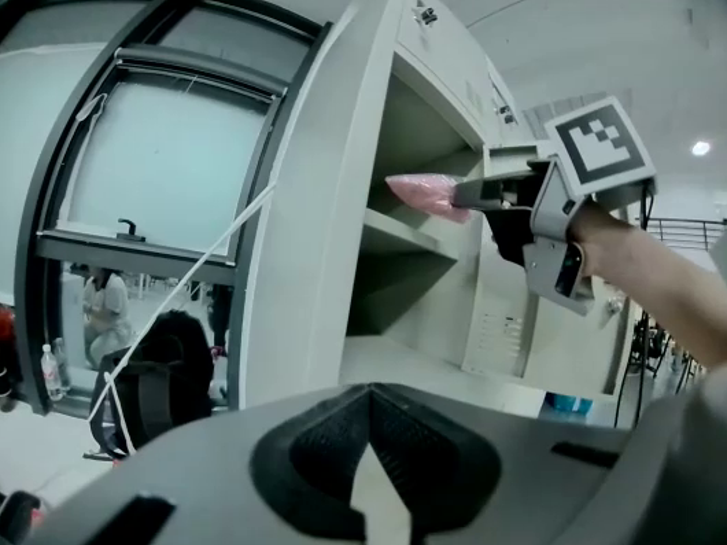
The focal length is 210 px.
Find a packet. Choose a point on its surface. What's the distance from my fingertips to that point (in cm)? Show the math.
Where the fingertips would meet: at (381, 377), depth: about 11.0 cm
Packet: at (423, 190), depth: about 23.6 cm
Forward = object depth - fingertip depth = 23.6 - 11.0 = 12.6 cm
Right of the fingertips: about 6.0 cm
Down from the fingertips: about -16.7 cm
Straight-line distance = sqrt(forward^2 + right^2 + down^2) = sqrt(12.6^2 + 6.0^2 + (-16.7)^2) = 21.8 cm
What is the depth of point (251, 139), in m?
0.704
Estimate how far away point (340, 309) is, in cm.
16.3
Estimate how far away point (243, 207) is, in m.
0.703
